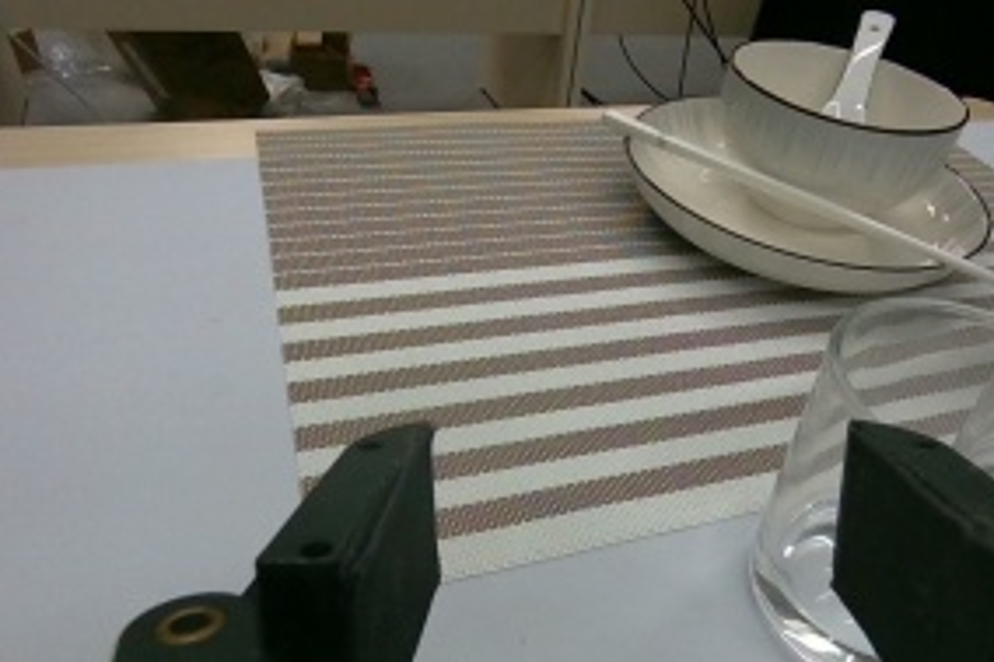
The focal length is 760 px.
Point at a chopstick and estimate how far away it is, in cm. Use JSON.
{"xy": [810, 201], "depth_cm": 33.7}
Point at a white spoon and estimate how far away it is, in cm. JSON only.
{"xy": [852, 78], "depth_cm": 38.9}
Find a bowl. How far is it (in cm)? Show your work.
Pixel: (869, 162)
Edge pixels: (725, 75), (942, 164)
Span in the image = √((942 − 725)² + (164 − 75)²) = 235 px
Real span ≈ 10.5 cm
Distance from the camera = focal length × real span / span in the image = 760 × 10.5 / 235 = 34.0 cm
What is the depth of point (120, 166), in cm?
35.4
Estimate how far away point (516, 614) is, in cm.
21.1
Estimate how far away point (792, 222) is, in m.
0.37
